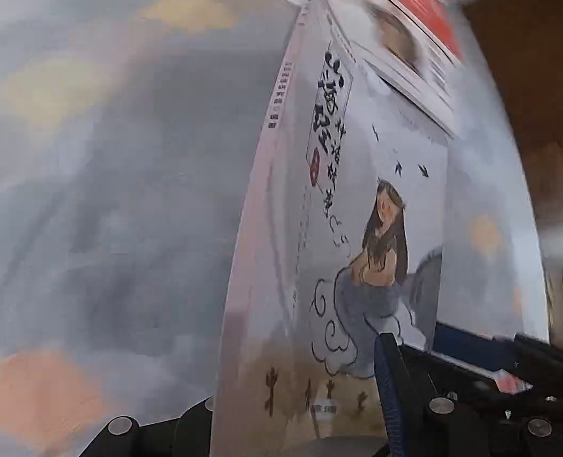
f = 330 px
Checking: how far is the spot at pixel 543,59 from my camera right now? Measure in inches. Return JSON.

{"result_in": 12.9}

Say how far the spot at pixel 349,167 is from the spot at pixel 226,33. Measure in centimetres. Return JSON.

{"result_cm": 10.6}

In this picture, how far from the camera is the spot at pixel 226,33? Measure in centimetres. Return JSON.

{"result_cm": 16.2}

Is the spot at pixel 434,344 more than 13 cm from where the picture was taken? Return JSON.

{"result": true}

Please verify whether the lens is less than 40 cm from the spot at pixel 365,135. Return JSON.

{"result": true}

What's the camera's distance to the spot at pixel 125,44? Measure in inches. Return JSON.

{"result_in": 5.2}

